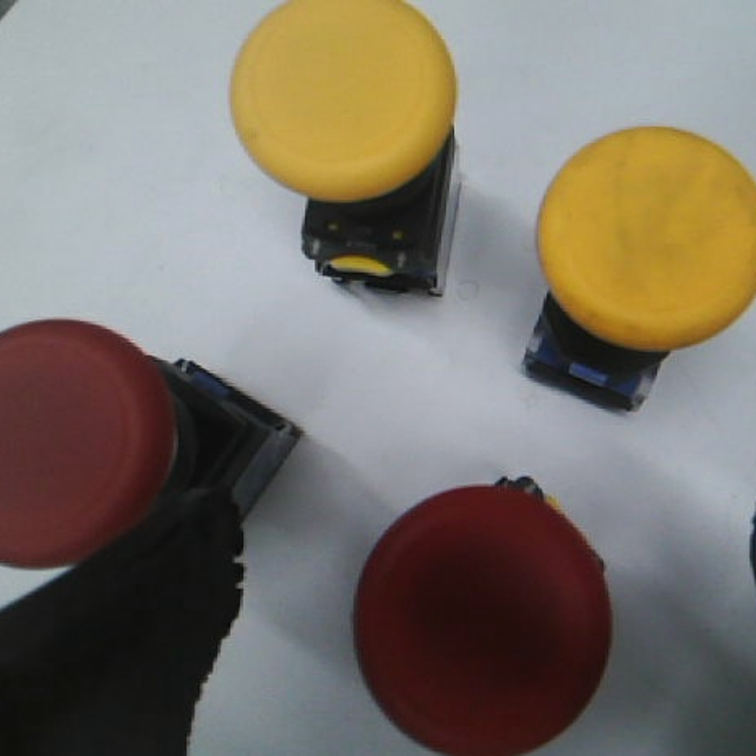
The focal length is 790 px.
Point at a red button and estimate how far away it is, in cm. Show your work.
Location: (482, 612)
Endpoints: (356, 622), (610, 622)
Apparent size = 610 - 356 = 254 px
Actual size ≈ 3.8 cm
Distance from the camera = focal length · actual size / apparent size = 790 · 3.8 / 254 = 11.8 cm
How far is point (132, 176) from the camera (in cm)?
20.9
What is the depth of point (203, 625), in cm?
9.8
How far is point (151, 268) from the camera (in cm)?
20.4
